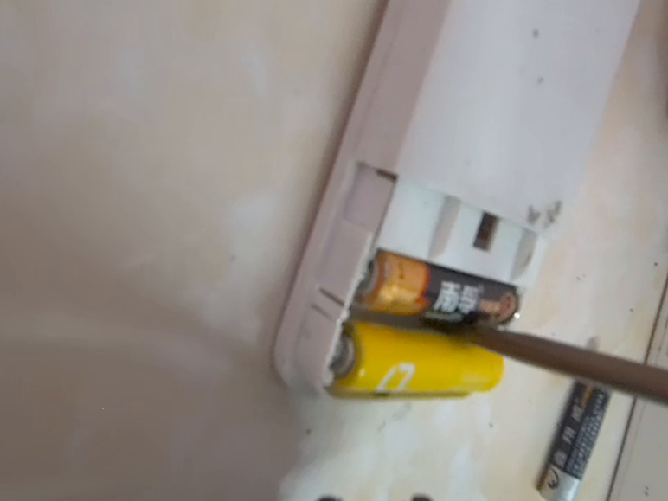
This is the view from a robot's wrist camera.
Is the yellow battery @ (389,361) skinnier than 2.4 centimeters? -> Yes
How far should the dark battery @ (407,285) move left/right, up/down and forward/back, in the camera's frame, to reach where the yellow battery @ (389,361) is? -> Left by 0.3 centimeters, then down by 1.2 centimeters, then forward by 0.2 centimeters
